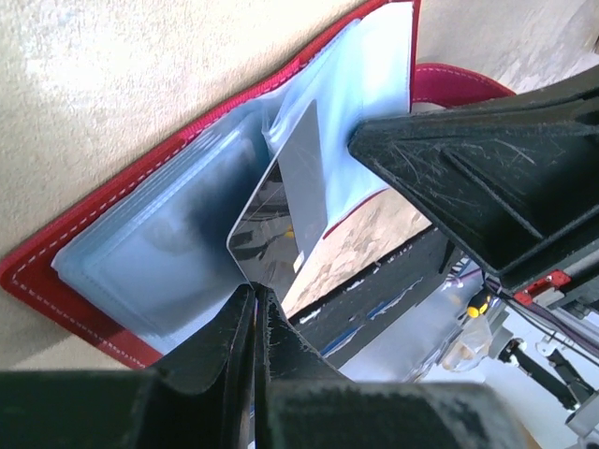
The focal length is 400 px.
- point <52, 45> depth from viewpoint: 3 inches
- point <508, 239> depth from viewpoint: 6 inches
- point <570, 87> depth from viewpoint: 6 inches
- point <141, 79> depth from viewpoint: 4 inches
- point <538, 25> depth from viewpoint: 11 inches
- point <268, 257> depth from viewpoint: 6 inches
